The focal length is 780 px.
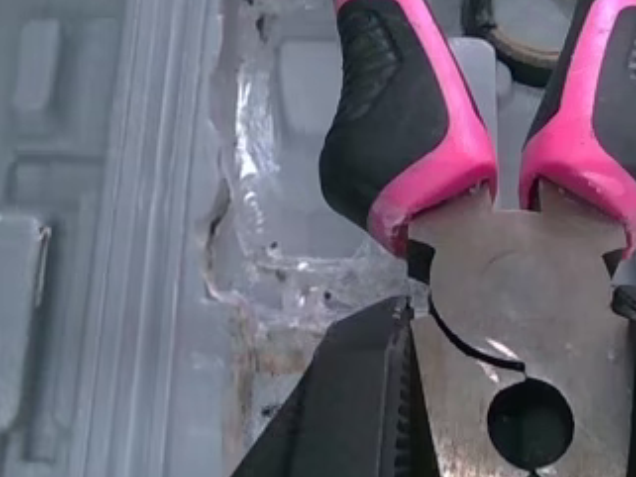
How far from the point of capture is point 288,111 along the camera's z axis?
0.205 m

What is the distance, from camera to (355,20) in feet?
0.356

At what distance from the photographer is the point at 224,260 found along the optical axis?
19.0cm

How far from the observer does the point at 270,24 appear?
213mm

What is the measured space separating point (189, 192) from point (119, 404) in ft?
0.161

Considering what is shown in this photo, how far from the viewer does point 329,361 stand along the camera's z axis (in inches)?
3.01

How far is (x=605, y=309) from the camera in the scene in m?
0.082

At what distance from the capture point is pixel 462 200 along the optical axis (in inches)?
3.64

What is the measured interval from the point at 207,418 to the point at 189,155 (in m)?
0.060

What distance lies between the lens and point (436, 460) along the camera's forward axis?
0.076 meters

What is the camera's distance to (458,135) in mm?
93

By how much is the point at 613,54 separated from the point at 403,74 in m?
0.028

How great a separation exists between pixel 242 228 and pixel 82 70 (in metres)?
0.060

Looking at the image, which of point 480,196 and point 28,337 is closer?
point 480,196

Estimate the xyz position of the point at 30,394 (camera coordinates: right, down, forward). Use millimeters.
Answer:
(-63, 35, 182)

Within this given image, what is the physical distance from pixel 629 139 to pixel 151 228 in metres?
0.118

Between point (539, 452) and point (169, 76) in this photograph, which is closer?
point (539, 452)

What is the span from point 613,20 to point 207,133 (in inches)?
4.36

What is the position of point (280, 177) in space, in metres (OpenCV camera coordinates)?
(-0.009, -0.016, 0.202)

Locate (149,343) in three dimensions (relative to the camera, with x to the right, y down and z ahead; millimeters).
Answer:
(-36, 23, 175)
